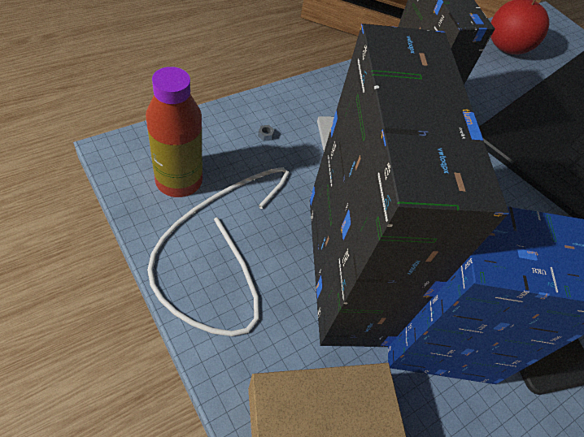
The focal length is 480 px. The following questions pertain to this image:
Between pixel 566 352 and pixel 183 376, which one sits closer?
pixel 183 376

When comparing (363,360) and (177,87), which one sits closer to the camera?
(177,87)

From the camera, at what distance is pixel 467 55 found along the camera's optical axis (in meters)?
0.45

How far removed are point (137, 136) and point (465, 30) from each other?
340 mm

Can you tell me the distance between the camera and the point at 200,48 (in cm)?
185.5

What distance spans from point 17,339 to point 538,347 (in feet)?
3.89

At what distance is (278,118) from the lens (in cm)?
56.2

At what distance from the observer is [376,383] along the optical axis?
361 mm

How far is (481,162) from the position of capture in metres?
0.27

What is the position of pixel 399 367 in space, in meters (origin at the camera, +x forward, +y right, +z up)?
(0.410, 0.090, -0.125)

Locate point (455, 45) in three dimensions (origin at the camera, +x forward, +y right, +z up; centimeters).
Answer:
(43.3, 14.6, 15.5)

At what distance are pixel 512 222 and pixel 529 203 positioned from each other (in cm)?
26.5

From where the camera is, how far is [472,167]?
267mm

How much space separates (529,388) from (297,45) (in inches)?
69.07

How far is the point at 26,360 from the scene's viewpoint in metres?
1.14

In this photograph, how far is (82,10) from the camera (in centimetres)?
188.4
